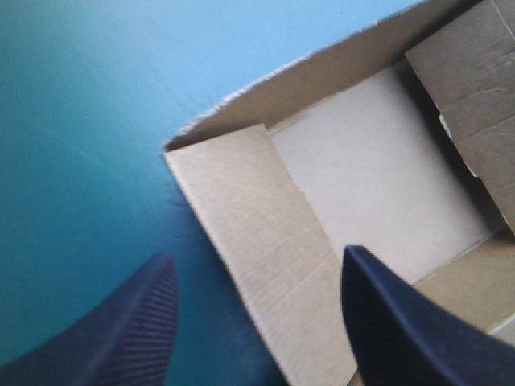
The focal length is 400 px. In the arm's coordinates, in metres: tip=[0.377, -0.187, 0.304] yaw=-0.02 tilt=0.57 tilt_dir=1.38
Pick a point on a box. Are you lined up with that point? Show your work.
Box: at (331, 154)
Where the gripper would land: (229, 261)
Error right in the picture ≈ 0.090 m
Error up in the picture ≈ 0.089 m
Picture right, in the arm's axes = (cos(yaw), sin(yaw)) = (cos(-0.02), sin(-0.02)) = (1.000, -0.020)
Picture up, in the arm's axes = (-sin(yaw), cos(yaw)) = (0.020, 1.000)
Move = error right * picture right + error up * picture up = 0.090 * (1.000, -0.020) + 0.089 * (0.020, 1.000) = (0.092, 0.087) m
Goal = tip + move = (0.377, -0.187) + (0.092, 0.087) = (0.469, -0.100) m
Distance to move = sqrt(0.092^2 + 0.087^2) = 0.127 m
Lined up (within 0.02 m)? 0.127 >= 0.02, so no
